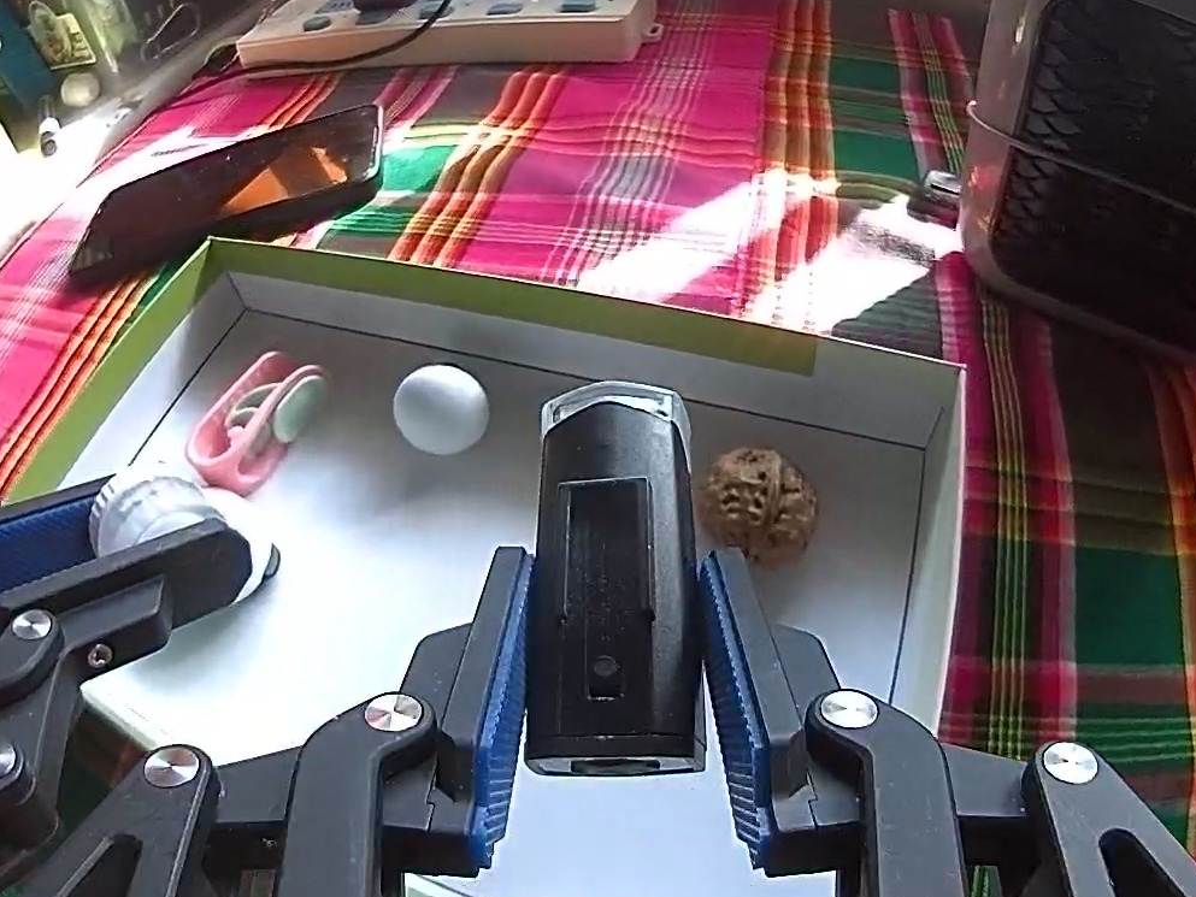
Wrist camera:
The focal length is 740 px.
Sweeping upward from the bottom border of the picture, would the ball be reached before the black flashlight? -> No.
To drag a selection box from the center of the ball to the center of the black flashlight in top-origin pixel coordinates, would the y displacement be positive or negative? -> Positive.
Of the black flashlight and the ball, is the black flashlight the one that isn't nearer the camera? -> No.
